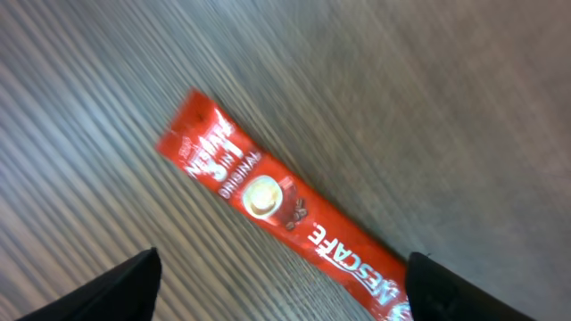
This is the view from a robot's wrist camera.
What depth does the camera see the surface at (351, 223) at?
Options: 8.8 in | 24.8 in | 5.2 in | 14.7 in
5.2 in
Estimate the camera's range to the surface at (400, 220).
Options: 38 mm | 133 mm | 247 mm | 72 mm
133 mm
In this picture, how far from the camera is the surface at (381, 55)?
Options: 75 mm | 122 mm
122 mm
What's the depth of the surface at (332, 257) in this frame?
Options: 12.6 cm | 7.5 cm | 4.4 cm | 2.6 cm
12.6 cm
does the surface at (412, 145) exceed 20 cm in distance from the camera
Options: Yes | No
No
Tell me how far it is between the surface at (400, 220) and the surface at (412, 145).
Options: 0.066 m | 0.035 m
0.035 m
